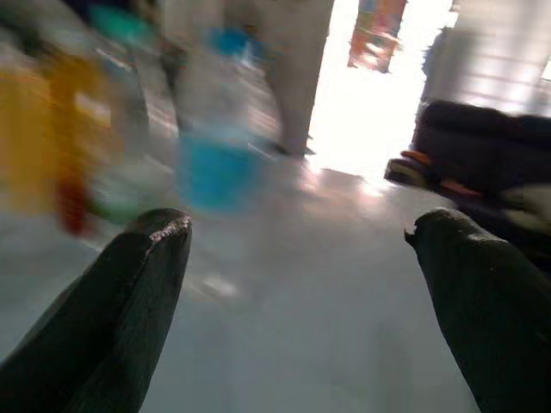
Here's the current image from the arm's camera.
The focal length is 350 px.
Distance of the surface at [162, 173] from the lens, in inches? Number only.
10.7

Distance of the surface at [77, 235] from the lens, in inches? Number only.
13.2

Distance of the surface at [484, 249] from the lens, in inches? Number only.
2.9

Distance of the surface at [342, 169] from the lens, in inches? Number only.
30.5

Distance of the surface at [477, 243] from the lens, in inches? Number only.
3.0

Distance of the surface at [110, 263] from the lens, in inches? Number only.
2.6

